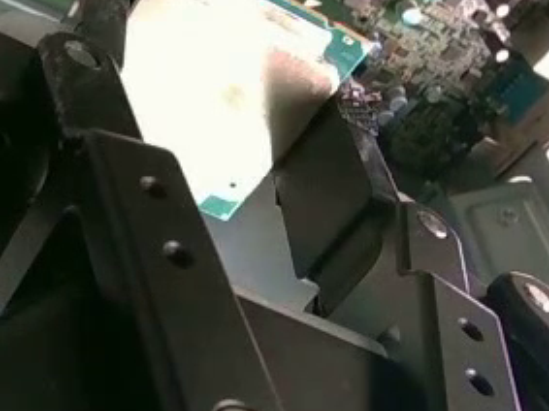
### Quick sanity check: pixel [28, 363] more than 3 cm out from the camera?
yes

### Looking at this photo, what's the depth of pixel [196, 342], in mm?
around 72 mm

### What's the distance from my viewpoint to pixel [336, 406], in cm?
around 8.8 cm

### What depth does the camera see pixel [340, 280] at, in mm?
around 129 mm

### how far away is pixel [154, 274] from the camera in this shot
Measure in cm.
around 7.7 cm

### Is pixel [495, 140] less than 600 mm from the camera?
yes

